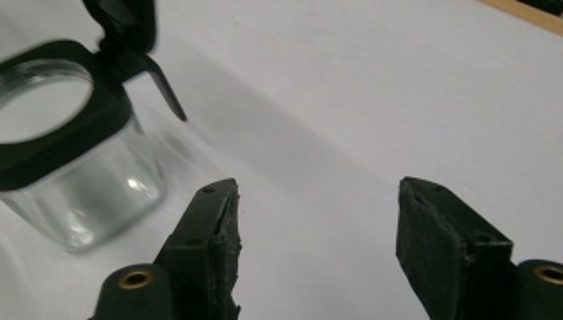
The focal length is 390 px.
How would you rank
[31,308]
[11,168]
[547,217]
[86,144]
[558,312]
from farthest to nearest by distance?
[547,217] → [31,308] → [86,144] → [11,168] → [558,312]

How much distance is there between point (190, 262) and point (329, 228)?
0.532 feet

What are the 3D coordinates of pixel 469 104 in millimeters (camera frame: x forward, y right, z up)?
(285, 139, 41)

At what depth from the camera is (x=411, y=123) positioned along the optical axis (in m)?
0.273

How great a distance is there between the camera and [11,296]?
20.2 cm

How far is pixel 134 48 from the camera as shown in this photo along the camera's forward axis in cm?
19.0

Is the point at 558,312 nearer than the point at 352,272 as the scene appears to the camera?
Yes

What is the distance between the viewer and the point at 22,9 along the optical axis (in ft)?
1.220

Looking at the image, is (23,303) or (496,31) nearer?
(23,303)

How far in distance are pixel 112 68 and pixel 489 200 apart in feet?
0.741

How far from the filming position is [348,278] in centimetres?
20.4

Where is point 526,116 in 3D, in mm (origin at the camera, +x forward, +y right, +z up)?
(276, 176, 31)

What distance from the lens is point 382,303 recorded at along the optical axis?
7.70 inches

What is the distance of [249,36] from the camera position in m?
0.339

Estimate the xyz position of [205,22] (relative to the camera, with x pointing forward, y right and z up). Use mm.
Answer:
(354, -68, 123)

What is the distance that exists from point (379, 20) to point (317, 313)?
0.268 meters

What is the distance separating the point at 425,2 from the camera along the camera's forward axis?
369 millimetres

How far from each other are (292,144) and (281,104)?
0.131ft

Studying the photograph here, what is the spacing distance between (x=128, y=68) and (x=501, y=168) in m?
0.232

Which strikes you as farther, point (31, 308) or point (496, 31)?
point (496, 31)

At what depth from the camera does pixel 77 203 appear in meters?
0.197

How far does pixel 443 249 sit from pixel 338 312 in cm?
13.3

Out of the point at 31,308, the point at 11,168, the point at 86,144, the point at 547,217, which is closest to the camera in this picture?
the point at 11,168
